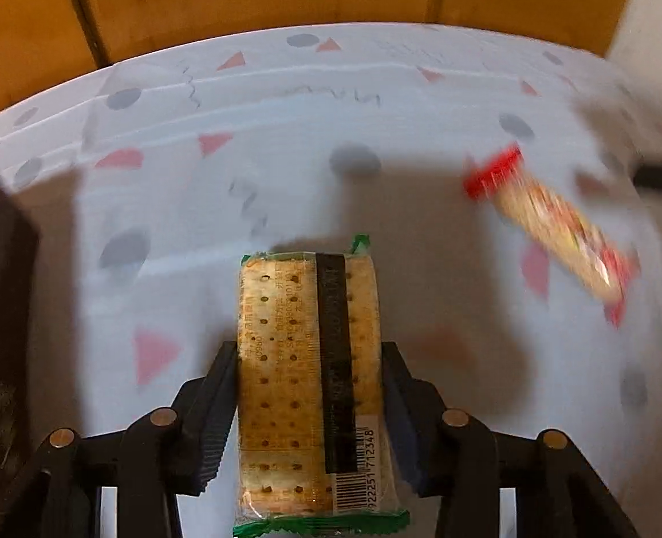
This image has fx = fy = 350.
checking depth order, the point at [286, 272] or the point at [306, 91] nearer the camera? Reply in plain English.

The point at [286, 272] sits closer.

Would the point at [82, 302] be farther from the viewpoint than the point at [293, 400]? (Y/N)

Y

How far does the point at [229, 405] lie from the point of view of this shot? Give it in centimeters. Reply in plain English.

Close to 9.1cm.

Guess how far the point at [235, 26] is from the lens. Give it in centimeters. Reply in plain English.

Approximately 30.0cm.

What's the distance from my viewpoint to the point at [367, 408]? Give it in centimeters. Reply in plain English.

9.8cm, roughly.

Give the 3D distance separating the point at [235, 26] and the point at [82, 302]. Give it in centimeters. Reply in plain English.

They're about 31.7cm apart.

